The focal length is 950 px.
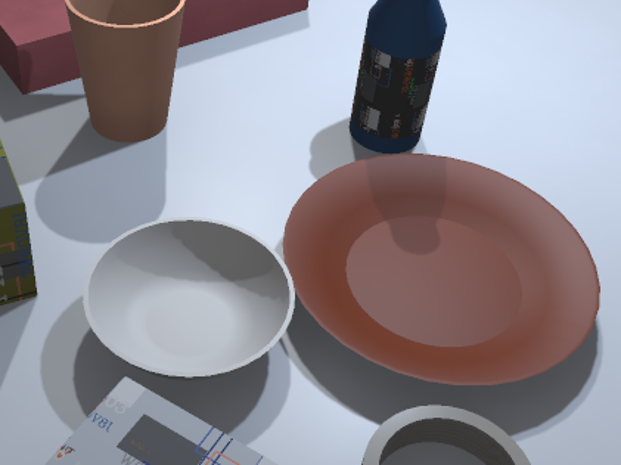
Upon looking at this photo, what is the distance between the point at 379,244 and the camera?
0.651 m

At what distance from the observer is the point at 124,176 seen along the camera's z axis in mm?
678

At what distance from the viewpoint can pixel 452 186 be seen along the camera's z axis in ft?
2.247

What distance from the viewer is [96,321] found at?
547mm

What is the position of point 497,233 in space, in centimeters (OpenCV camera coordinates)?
(13.0, 0.1, 66.7)

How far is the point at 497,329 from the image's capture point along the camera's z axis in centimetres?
60.8

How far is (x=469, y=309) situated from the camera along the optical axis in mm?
618

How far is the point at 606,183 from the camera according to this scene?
0.729 m

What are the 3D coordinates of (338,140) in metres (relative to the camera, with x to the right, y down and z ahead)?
(0.021, -0.071, 0.732)

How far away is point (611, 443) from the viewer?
1.842 feet

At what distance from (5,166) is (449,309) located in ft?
0.955
